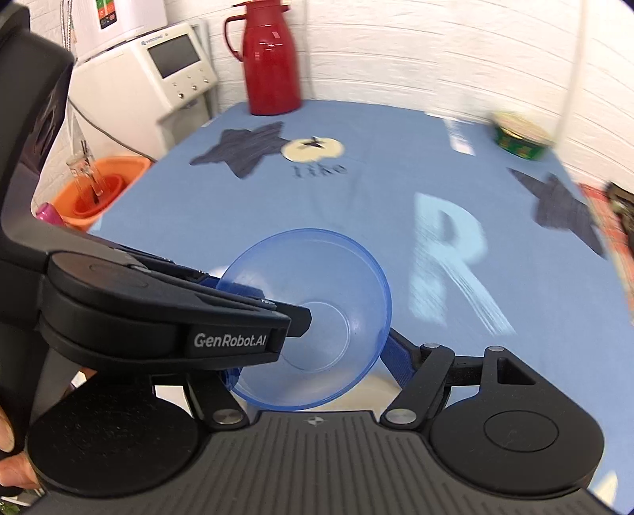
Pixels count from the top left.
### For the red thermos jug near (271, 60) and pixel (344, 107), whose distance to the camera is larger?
Pixel (344, 107) is the farther one.

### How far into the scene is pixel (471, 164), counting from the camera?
Depth: 0.468 m.

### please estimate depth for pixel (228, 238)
Looks like 0.367 m.

